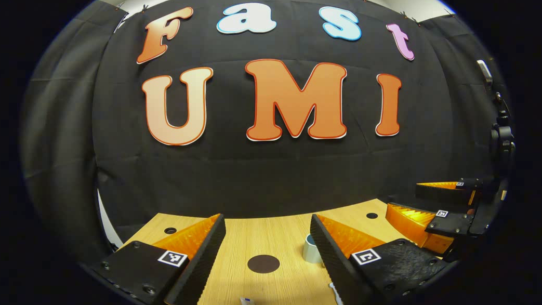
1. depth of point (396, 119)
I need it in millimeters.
650 millimeters
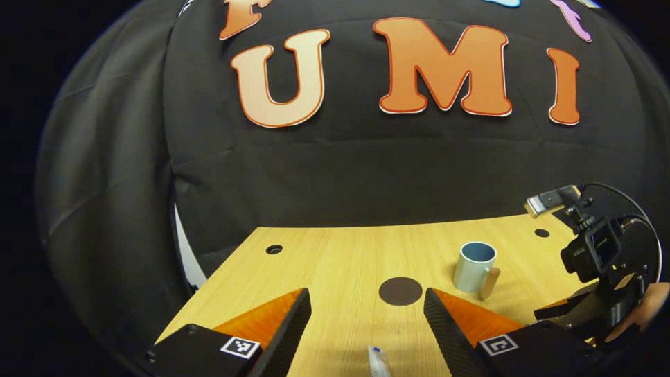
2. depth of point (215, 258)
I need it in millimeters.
833 millimeters
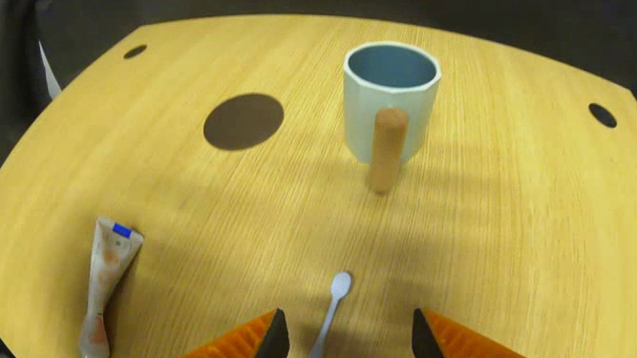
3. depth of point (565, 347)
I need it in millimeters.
136 millimeters
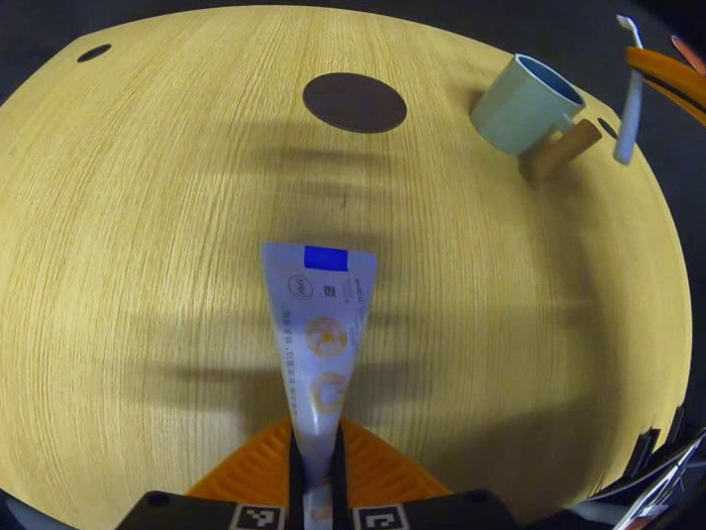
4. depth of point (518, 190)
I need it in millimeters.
263 millimeters
